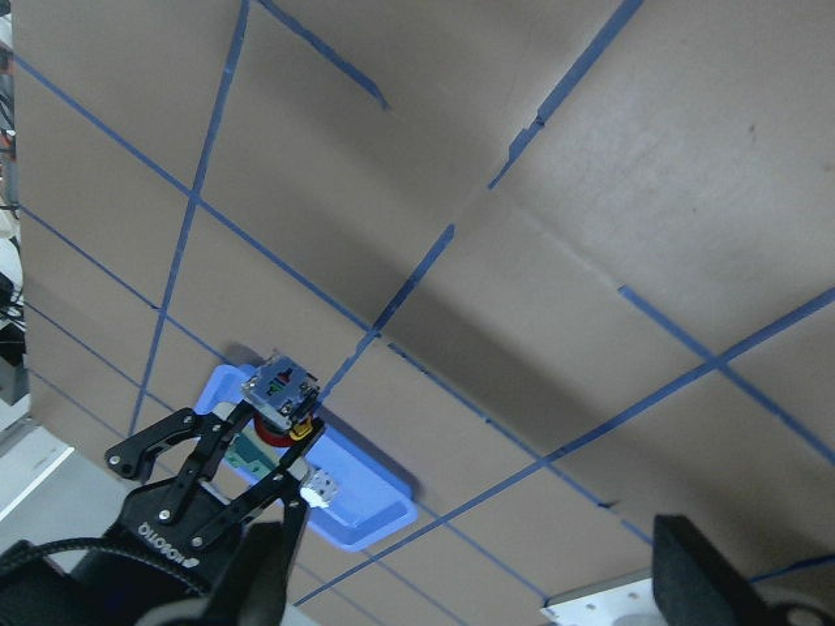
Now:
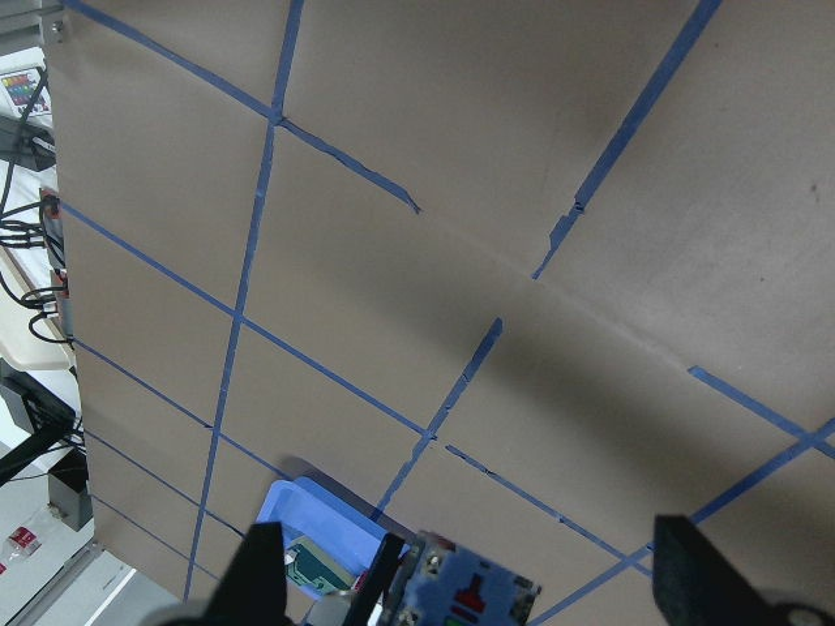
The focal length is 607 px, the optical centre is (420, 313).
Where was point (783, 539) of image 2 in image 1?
[678, 450]
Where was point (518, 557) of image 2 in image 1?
[443, 453]
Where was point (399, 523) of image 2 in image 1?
[336, 415]
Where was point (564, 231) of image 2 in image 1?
[523, 144]
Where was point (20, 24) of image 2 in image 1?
out of view
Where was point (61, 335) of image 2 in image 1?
[4, 201]
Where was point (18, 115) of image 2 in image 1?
out of view
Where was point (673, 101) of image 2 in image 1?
[641, 26]
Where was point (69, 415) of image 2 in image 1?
[7, 287]
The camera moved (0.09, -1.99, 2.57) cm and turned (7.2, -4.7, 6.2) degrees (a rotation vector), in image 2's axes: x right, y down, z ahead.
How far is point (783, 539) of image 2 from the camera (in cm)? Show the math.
Same point in image 1: (678, 450)
Lens distortion: small
Corrected for the turn = (678, 450) rotated by (-7.2, 4.7, -6.2) degrees = (768, 506)
Shift in y = 506 - 539 = -33 px
Pixels from centre = 506 - 313 = 193 px
Depth = (focal length * move down - pixels from centre * move ahead) / shift = (607 * (-1.99) - 193 * 2.57) / (-33) = (-1207.93 - 496.01) / (-33) = -1703.94 / (-33) = 51.6 cm
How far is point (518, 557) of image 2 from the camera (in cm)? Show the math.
Same point in image 1: (443, 453)
Lens distortion: small
Corrected for the turn = (443, 453) rotated by (-7.2, 4.7, -6.2) degrees = (515, 531)
Shift in y = 531 - 557 = -26 px
Pixels from centre = 531 - 313 = 218 px
Depth = (focal length * move down - pixels from centre * move ahead) / shift = (607 * (-1.99) - 218 * 2.57) / (-26) = (-1207.93 - 560.26) / (-26) = -1768.19 / (-26) = 68.0 cm
